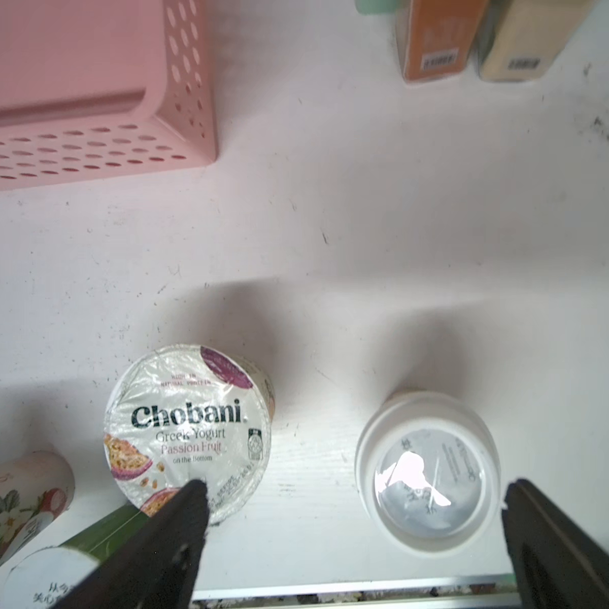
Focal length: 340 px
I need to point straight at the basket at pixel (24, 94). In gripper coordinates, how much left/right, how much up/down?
You'd move 24.3 cm left and 10.3 cm up.

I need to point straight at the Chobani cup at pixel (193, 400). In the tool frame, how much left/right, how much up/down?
Go 9.2 cm left and 4.4 cm down.

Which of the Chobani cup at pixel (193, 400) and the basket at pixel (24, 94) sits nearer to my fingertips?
The Chobani cup — that one's closer.

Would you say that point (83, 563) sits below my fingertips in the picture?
Yes.

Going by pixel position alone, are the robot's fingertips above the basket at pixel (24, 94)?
No.

